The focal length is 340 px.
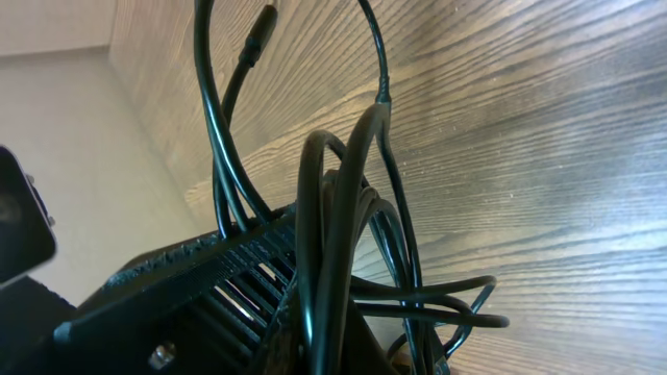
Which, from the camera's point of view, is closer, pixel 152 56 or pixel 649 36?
pixel 649 36

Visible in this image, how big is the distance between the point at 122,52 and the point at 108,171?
276 mm

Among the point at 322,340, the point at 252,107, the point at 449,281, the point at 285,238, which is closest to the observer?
the point at 322,340

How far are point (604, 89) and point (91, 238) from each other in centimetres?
92.0

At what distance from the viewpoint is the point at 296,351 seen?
0.06 metres

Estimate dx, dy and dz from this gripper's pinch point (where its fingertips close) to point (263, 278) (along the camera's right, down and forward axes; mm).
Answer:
(-22, -5, 14)

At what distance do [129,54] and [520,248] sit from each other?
2.643 feet

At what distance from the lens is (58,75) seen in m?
0.77

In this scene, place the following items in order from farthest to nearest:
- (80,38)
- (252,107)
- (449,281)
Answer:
1. (80,38)
2. (252,107)
3. (449,281)

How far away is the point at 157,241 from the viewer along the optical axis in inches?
33.29

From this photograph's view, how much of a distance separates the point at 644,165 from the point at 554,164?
0.152ft

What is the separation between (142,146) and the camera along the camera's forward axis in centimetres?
85.3

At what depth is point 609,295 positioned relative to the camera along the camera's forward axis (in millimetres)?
248

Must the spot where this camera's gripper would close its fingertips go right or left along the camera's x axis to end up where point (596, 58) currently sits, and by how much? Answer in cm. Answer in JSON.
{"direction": "right", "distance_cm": 15.6}

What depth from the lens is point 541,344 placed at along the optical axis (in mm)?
308

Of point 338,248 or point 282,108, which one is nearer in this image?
point 338,248

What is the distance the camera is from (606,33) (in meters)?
0.19

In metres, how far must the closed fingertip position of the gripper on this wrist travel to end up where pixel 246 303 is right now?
0.03

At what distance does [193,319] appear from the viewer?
10.5cm

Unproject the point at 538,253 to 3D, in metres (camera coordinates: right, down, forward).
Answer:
(0.169, 0.055, 0.272)

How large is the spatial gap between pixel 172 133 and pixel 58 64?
0.32 meters

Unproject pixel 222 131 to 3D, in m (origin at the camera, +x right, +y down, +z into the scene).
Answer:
(-0.035, -0.018, 0.110)

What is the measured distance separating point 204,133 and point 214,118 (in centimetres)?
55.1

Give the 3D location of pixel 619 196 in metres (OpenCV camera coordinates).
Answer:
(0.188, 0.007, 0.217)

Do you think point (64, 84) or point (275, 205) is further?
point (64, 84)

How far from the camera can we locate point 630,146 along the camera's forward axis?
20.3cm

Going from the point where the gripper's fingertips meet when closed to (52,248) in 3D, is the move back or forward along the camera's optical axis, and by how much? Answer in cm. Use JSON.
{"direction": "forward", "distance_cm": 2.1}
